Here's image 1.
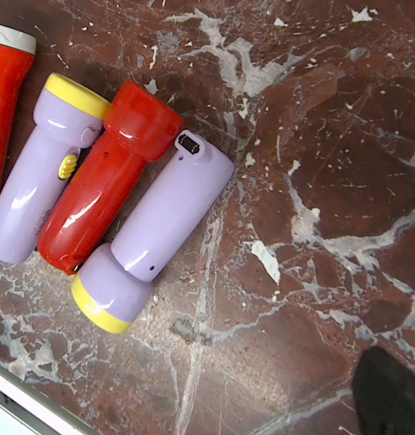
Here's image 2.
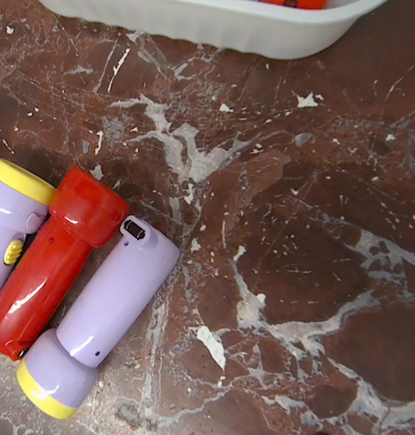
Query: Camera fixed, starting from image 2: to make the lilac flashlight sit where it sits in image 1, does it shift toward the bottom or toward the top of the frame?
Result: toward the top
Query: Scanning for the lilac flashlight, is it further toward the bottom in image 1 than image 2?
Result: no
